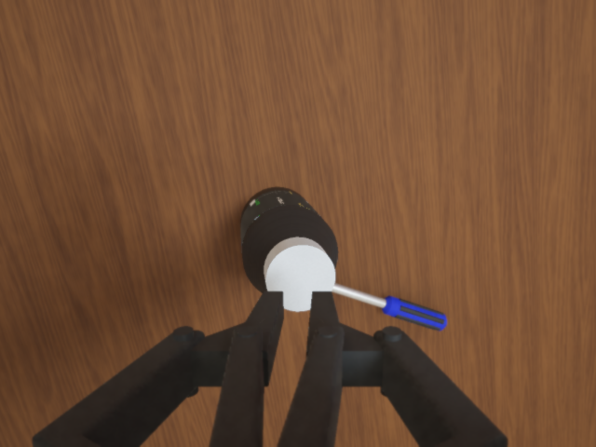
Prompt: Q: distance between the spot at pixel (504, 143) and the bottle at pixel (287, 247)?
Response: It comes to 20.2 cm.

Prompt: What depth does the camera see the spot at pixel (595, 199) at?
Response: Somewhere near 31.6 cm.

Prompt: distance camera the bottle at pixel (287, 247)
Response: Estimated at 18.0 cm.

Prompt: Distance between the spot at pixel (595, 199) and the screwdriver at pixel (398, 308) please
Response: Around 18.1 cm.

